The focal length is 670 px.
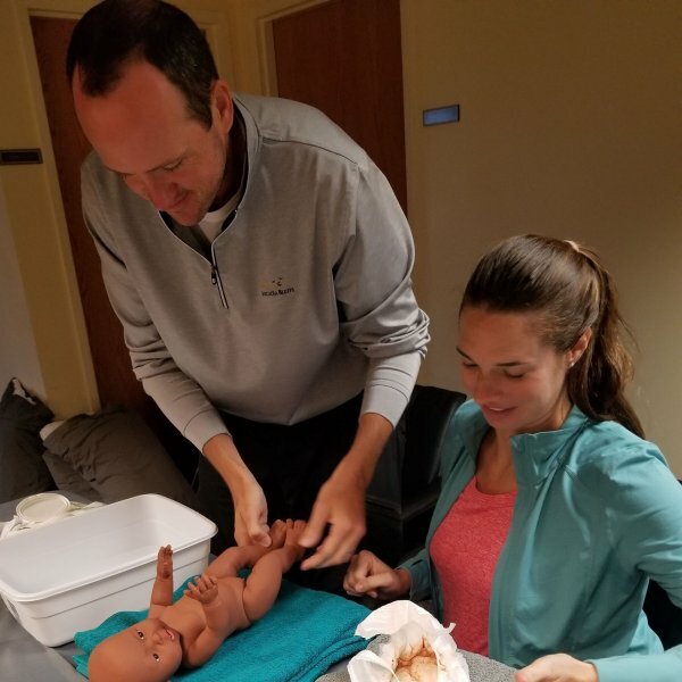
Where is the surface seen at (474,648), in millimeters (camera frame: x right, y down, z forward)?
(223, 513, 1109)

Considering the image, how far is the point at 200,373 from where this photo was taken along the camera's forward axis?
1.37m

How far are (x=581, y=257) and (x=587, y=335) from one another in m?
0.13

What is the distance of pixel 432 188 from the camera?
2.74 m

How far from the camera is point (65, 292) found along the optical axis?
9.64 ft

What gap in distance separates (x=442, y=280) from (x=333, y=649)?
205 centimetres

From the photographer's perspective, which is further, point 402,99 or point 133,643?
point 402,99

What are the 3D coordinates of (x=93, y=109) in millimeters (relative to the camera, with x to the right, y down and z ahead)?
(-339, -318, 914)

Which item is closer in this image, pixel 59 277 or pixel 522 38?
pixel 522 38

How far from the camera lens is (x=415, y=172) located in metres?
2.79

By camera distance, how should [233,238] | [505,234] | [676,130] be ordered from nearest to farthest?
[233,238], [676,130], [505,234]

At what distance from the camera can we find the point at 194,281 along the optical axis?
1.27 metres

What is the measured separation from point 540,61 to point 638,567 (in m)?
1.85

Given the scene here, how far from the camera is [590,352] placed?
42.7 inches

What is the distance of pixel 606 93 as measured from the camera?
2.13m

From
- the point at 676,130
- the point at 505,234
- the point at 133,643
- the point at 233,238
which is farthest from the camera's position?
the point at 505,234

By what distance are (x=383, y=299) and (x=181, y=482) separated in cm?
182

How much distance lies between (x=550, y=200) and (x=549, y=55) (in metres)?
0.48

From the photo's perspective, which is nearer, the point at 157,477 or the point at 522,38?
the point at 522,38

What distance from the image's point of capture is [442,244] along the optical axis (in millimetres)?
2770

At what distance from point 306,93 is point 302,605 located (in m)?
2.69

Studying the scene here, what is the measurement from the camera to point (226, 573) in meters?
1.07

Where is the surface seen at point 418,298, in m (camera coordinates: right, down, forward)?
(0.34, -0.19, 2.94)
